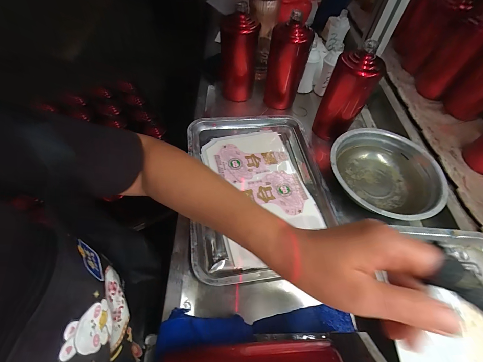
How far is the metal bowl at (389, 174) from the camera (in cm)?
45.5
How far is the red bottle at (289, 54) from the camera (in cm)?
52.1
